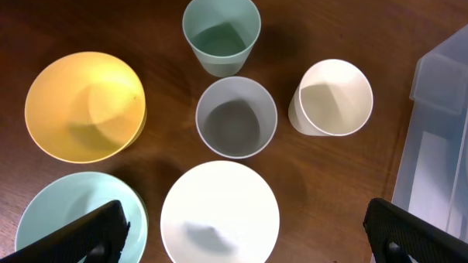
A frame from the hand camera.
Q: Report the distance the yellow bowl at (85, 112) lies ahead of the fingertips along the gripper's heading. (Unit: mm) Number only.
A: 204
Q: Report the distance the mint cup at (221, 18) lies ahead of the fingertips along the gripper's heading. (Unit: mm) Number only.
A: 245
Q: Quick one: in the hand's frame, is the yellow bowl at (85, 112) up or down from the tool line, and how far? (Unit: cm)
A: 4.7 down
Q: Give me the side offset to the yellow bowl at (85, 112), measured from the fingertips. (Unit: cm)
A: 19.6 to the left
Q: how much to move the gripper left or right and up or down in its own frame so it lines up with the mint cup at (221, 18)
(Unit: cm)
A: 3.2 to the left, then 5.5 up
